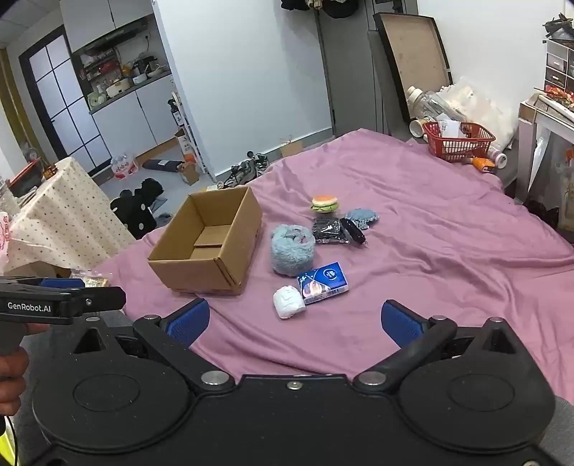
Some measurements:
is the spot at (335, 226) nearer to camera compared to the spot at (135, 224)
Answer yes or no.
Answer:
yes
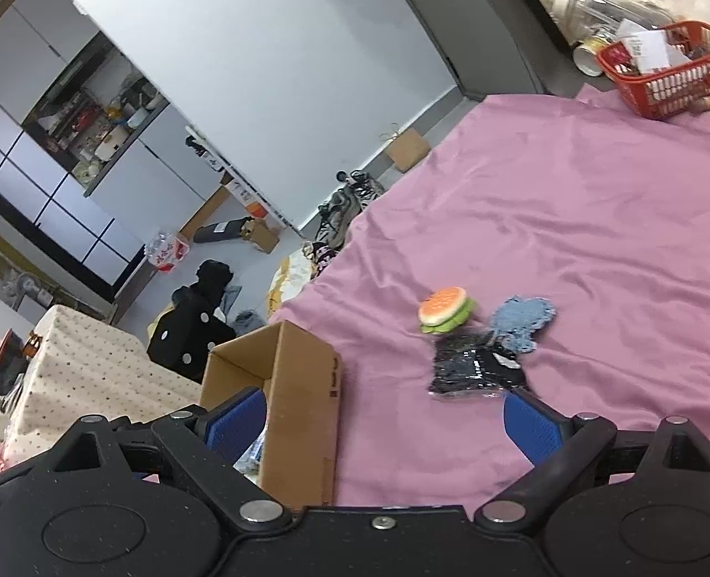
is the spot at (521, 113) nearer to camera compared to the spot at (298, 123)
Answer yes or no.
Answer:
yes
